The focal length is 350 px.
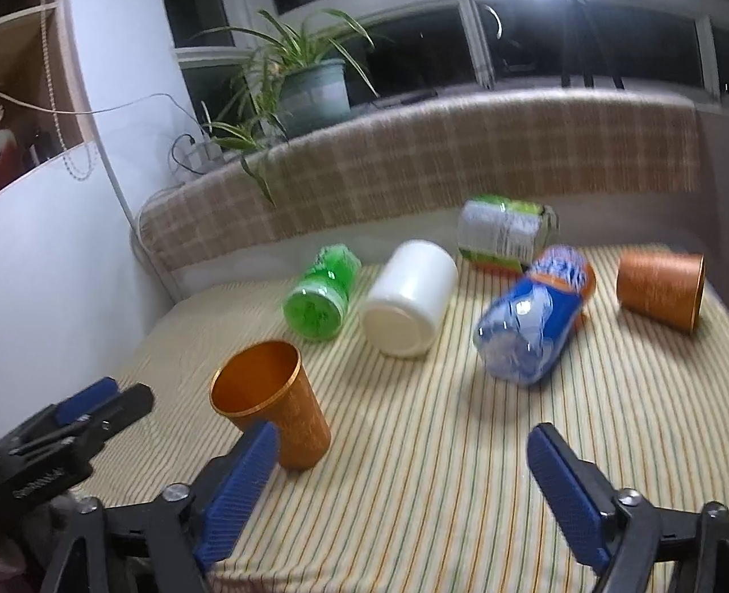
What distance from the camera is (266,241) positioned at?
0.551 meters

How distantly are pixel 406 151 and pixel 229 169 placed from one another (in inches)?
10.92

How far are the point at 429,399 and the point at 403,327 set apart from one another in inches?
2.55

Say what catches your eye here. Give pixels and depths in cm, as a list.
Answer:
- blue bottle (533, 321): 22.6 cm
- green bottle (319, 296): 35.4 cm
- can (504, 236): 34.2 cm
- plaid cushion (396, 169): 43.1 cm
- white jar (410, 304): 28.7 cm
- potted plant (312, 88): 51.2 cm

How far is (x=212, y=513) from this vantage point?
6.3cm

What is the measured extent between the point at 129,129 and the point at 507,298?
2.605 ft

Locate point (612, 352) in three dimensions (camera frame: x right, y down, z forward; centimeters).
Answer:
(21.3, 4.6, 24.5)

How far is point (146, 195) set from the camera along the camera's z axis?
635 mm

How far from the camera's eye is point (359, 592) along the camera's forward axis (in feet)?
0.505

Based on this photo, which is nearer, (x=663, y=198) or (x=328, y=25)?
(x=663, y=198)

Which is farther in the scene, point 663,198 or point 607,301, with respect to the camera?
point 663,198

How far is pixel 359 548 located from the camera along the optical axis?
182 millimetres

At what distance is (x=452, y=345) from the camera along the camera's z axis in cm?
31.9

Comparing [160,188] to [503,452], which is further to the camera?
[160,188]

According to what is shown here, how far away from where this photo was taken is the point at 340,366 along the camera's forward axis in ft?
1.116

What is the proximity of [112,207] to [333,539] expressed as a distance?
70.2 cm

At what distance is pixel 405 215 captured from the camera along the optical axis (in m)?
0.468

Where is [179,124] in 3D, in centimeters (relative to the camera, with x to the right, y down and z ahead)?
(-47.0, -43.5, 71.3)
